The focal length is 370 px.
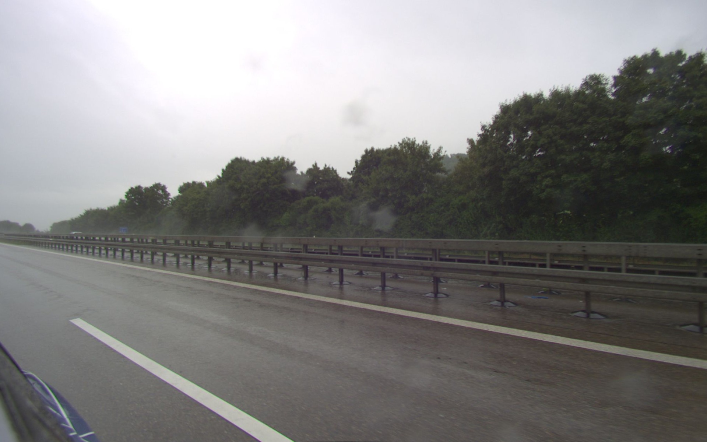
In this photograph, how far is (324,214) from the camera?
4301 cm

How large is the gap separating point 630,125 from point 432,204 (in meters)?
15.1

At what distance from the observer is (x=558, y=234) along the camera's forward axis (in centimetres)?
2606

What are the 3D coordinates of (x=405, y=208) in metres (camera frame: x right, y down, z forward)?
(5.35, -1.03, 34.33)

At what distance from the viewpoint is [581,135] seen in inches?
978

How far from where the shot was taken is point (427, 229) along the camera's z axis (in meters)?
33.1

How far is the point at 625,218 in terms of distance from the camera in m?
24.6

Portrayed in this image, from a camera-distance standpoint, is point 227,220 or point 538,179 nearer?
point 538,179

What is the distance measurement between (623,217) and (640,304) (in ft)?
89.5

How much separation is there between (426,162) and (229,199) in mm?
30836

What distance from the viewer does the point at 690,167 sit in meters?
23.9

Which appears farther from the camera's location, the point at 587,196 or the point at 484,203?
the point at 484,203

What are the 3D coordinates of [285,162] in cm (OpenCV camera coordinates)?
(-864, -763, 5040)

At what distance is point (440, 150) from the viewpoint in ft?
115

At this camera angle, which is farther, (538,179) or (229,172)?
(229,172)

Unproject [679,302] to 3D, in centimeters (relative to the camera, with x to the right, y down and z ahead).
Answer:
(429, 104, 475)

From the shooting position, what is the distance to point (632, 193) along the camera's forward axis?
78.4ft

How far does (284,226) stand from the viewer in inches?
1822

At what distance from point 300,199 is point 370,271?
42.6m

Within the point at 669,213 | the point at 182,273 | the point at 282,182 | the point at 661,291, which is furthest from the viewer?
the point at 282,182

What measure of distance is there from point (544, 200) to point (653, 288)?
2435cm

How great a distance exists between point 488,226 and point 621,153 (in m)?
9.87

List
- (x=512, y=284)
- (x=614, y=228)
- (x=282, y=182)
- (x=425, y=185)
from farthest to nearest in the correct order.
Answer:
(x=282, y=182)
(x=425, y=185)
(x=614, y=228)
(x=512, y=284)
